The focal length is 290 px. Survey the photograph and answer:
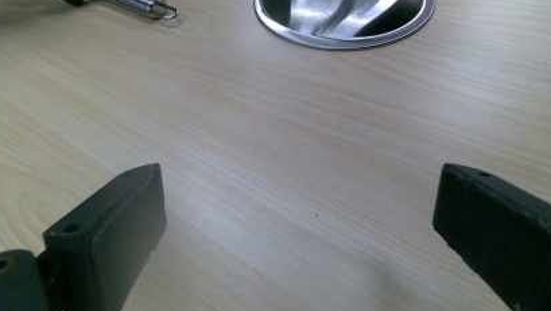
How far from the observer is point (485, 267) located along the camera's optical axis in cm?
7.7

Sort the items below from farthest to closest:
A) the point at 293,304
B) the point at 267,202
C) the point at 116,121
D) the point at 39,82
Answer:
the point at 39,82
the point at 116,121
the point at 267,202
the point at 293,304

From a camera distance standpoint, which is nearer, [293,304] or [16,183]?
[293,304]

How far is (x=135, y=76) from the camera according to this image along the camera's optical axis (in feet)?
0.691

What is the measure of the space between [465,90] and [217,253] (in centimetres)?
17.1

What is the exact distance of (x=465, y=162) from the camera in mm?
151

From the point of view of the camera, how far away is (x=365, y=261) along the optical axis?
0.417 ft

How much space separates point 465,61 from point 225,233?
0.188 m

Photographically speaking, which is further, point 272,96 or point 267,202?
point 272,96

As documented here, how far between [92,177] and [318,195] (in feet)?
0.413

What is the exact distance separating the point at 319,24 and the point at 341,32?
1.9cm

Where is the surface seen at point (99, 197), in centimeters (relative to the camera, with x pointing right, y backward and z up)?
(-4.2, -6.9, -1.0)

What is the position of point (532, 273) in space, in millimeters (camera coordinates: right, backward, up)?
(56, -64, -26)

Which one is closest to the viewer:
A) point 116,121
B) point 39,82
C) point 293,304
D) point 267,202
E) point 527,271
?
point 527,271

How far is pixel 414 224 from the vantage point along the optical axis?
0.441 feet

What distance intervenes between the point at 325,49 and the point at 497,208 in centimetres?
16.6

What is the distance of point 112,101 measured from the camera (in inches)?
7.75

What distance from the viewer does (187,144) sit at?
171 millimetres

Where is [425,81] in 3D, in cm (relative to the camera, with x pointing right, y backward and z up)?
(9.5, -18.6, 4.7)

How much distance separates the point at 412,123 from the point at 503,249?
4.23 inches

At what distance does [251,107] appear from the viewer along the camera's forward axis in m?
0.184

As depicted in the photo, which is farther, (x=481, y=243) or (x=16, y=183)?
(x=16, y=183)

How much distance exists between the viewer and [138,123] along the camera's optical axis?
0.183 meters
